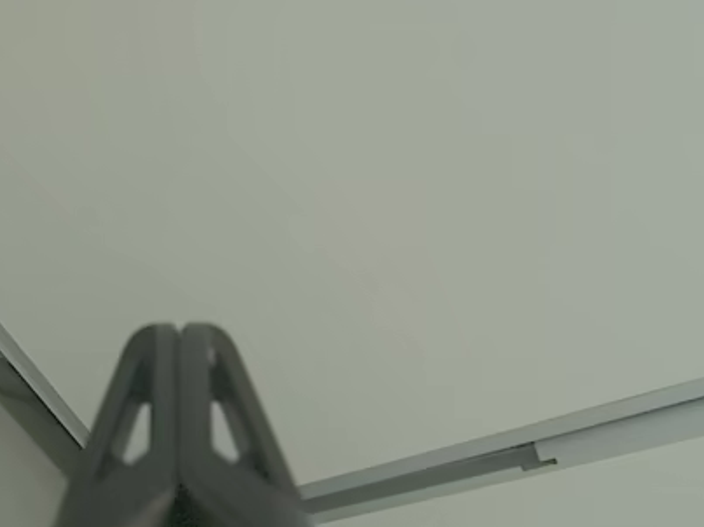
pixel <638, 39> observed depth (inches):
25.9
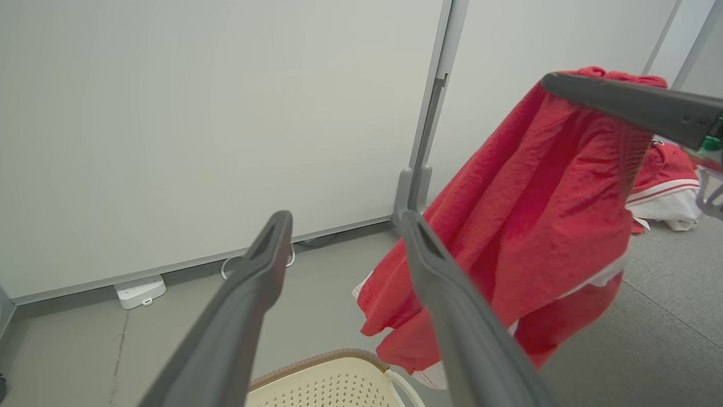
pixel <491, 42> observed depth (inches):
29.9
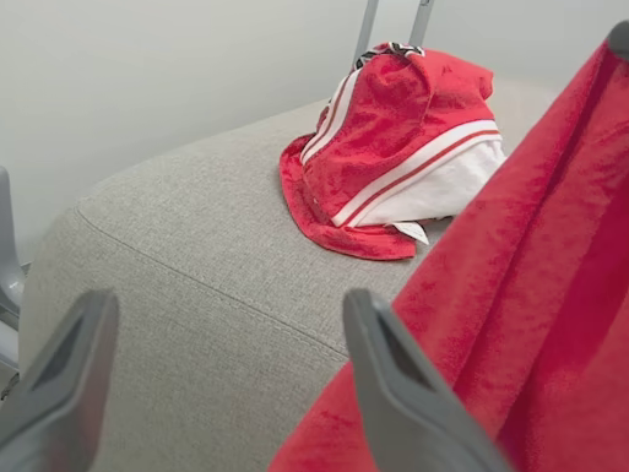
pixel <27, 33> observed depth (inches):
26.5
